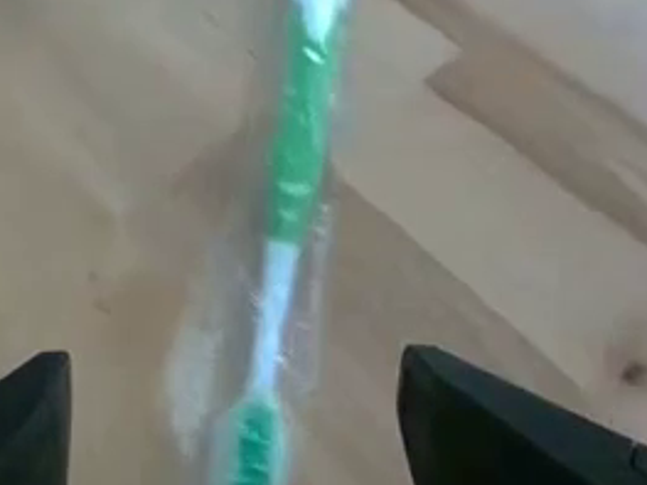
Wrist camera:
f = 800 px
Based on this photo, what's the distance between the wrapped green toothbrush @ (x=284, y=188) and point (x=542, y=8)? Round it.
0.08 m
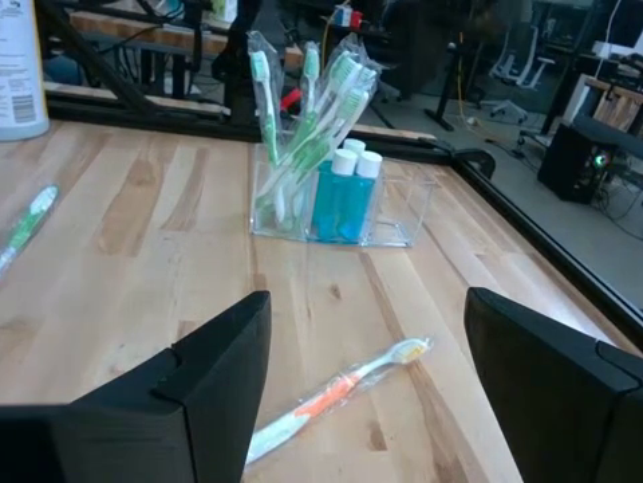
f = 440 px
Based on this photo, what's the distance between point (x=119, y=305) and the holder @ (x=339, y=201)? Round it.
0.22 m
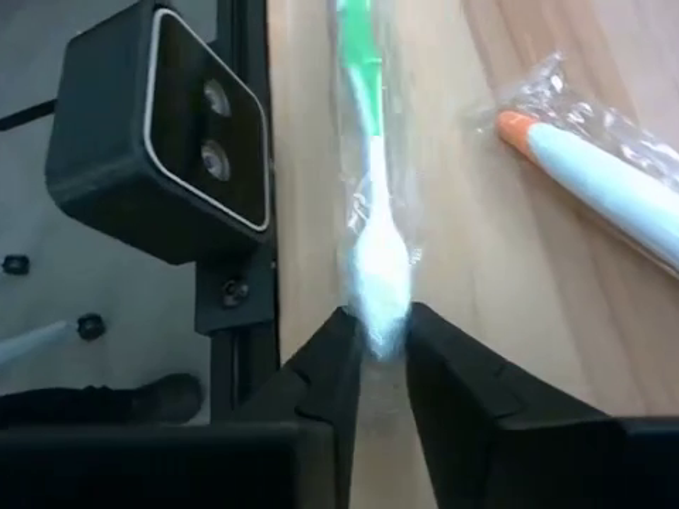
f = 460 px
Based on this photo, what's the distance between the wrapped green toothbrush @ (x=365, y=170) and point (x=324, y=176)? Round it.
0.02 m
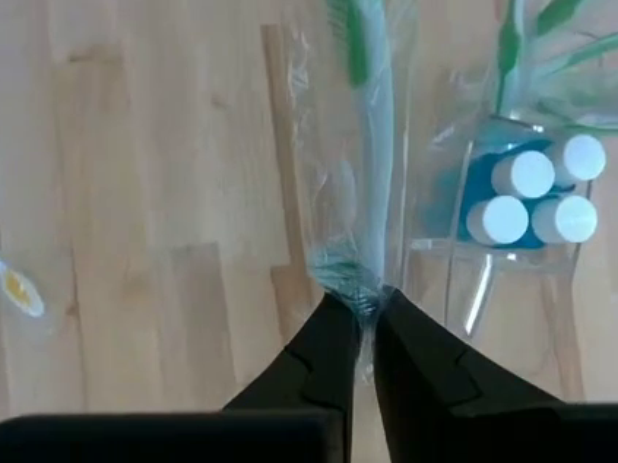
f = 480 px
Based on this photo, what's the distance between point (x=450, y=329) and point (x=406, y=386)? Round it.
0.25 m
